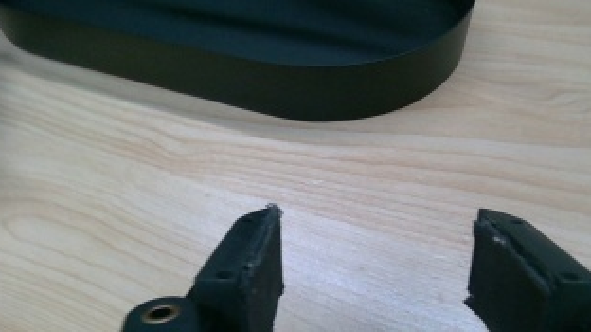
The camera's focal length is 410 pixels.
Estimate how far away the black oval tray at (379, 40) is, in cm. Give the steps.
Physical size ≈ 21.3 cm
Edges: (57, 59), (457, 59)
Apparent size = 457 - 57 = 400 px
Distance = focal length · physical size / apparent size = 410 · 21.3 / 400 = 21.8 cm
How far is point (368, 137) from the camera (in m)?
0.187
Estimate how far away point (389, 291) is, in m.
0.144
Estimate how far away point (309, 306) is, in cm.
14.1
